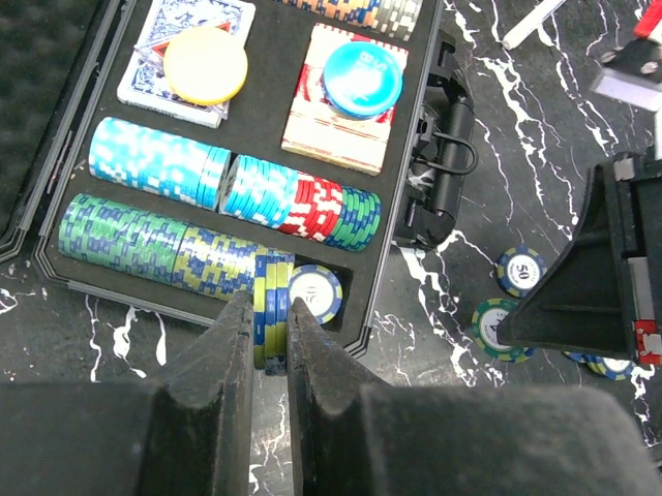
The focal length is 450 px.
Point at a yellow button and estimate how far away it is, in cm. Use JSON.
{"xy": [204, 56], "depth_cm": 26.9}
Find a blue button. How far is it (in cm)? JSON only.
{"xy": [363, 71], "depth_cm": 27.5}
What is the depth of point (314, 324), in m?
0.113
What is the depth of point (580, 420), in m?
0.032
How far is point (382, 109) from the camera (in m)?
0.272
